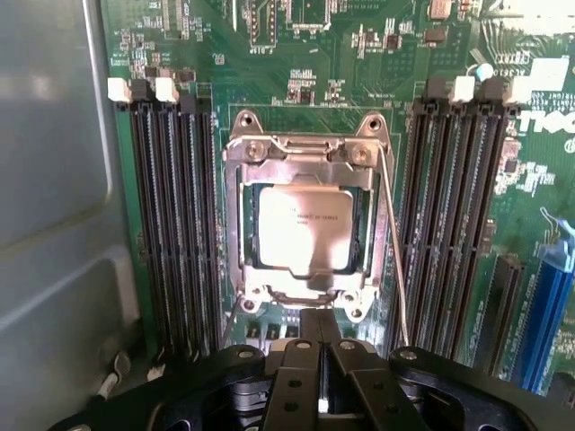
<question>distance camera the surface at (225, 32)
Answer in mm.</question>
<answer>about 147 mm</answer>
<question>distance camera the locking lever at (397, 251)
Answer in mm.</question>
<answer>about 166 mm</answer>
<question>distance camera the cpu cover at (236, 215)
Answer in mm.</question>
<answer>about 169 mm</answer>
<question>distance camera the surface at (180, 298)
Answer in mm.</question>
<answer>about 189 mm</answer>
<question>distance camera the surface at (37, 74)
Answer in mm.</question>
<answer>about 122 mm</answer>
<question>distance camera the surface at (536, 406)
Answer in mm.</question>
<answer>about 77 mm</answer>
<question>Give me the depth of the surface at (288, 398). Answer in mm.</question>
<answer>about 79 mm</answer>
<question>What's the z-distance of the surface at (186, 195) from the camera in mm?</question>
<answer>about 169 mm</answer>
